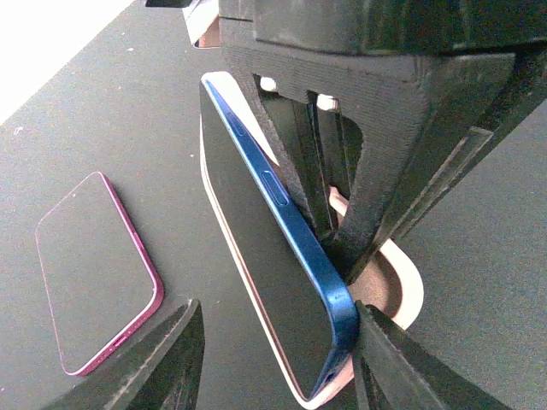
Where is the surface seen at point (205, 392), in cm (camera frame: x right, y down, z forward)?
(-3.2, 8.5, 15.3)

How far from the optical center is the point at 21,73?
0.466 meters

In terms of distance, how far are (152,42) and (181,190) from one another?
0.828ft

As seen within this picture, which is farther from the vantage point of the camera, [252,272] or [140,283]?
[140,283]

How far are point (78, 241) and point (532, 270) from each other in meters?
0.263

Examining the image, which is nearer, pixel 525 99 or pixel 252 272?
pixel 525 99

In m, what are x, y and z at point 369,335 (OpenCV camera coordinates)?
(0.022, 0.029, 0.076)

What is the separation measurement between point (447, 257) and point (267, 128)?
0.321ft

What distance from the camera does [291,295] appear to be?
10.6 cm

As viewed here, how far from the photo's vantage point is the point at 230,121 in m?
0.135

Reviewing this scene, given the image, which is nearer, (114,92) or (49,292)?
(49,292)

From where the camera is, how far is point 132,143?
0.290 meters

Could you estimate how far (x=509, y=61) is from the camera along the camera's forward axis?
0.045 meters

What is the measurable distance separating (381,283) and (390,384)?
34 millimetres

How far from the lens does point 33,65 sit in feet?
1.546

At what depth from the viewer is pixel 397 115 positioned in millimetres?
50

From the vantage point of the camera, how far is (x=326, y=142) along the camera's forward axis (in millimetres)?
106

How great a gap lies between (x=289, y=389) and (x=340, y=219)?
8.1cm

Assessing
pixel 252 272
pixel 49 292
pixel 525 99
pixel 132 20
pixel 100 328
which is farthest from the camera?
pixel 132 20

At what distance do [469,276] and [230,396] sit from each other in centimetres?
11.3

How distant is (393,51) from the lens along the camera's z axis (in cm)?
3.4

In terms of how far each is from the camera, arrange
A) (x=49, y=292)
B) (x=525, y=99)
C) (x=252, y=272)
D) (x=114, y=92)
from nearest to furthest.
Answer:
(x=525, y=99), (x=252, y=272), (x=49, y=292), (x=114, y=92)

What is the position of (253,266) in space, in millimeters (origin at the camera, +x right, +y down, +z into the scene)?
(-9, 26, 144)
